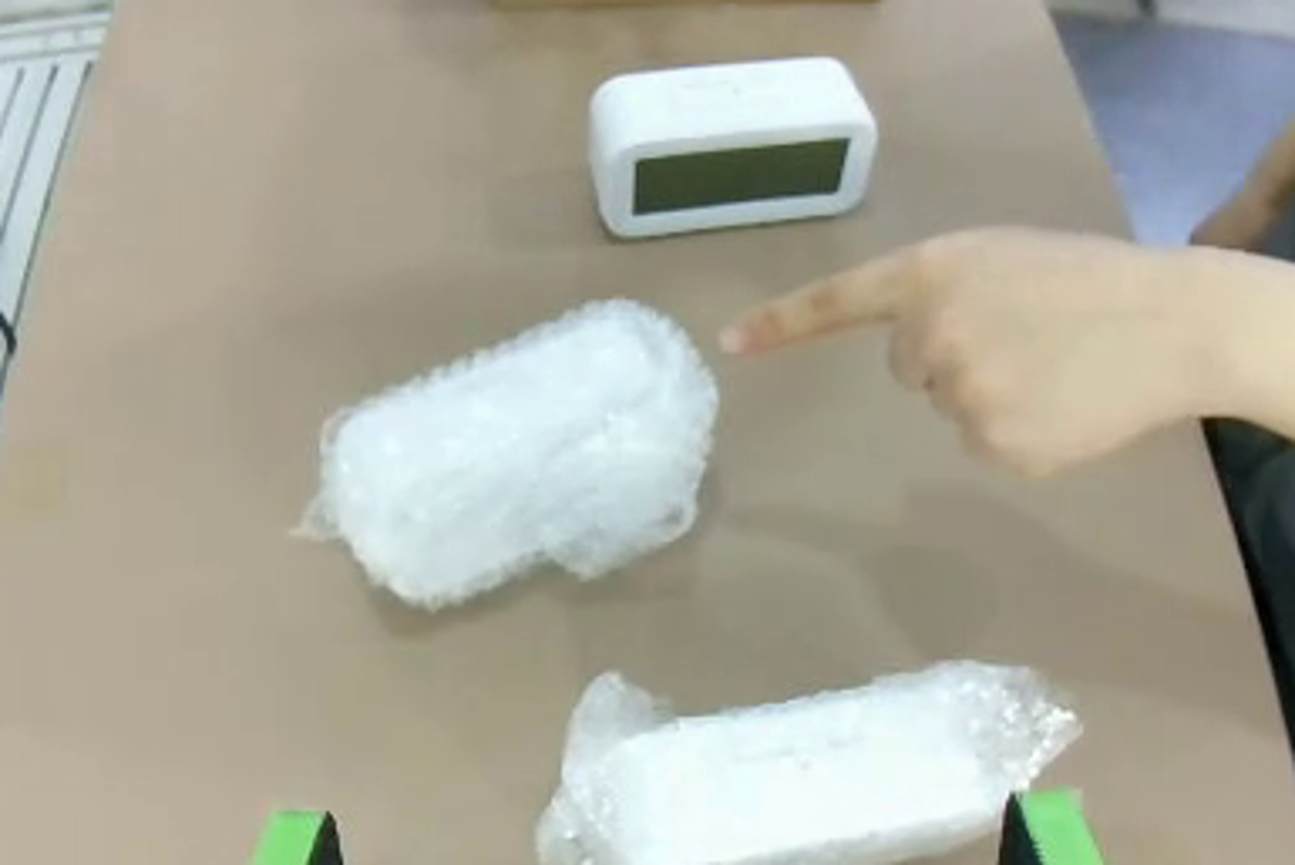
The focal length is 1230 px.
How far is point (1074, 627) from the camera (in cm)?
52.5
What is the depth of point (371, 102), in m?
0.654
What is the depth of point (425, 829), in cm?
46.7
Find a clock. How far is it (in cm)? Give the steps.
Location: (724, 143)
Endpoints: (593, 159), (875, 131)
Size in the image = √((875 − 593)² + (159 − 131)²) = 283 px
Real size ≈ 13.8 cm
Distance from the camera = focal length × real size / size in the image = 1230 × 13.8 / 283 = 60.0 cm
